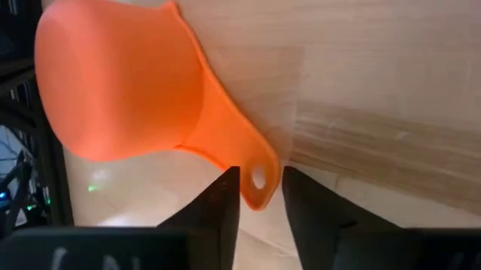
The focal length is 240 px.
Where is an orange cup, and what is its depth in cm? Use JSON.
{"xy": [136, 100], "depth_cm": 9.5}
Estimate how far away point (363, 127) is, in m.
0.08
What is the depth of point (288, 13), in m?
0.08
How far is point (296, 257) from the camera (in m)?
0.10
